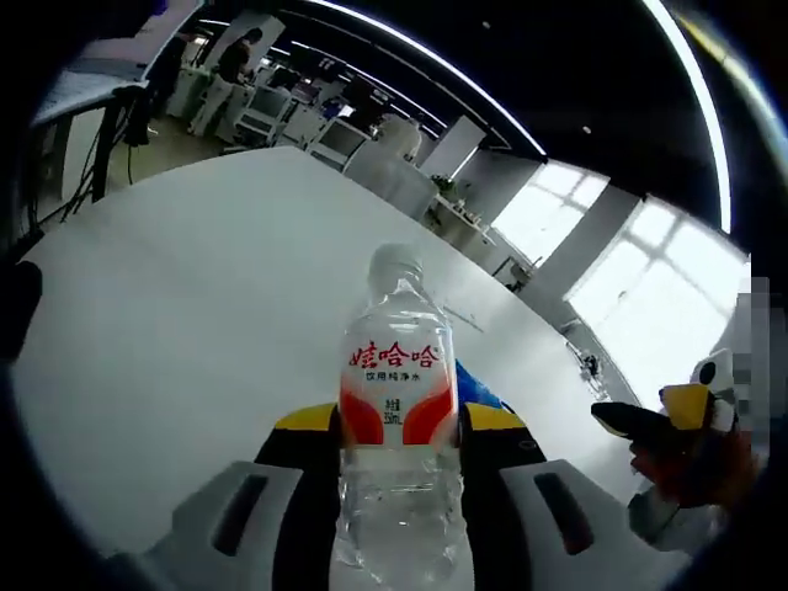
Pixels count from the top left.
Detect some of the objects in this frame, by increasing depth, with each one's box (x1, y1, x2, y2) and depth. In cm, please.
- blue object: [456, 361, 504, 409]; 26.7 cm
- green potted plant: [431, 175, 457, 201]; 356.5 cm
- white office desk: [433, 195, 495, 251]; 368.4 cm

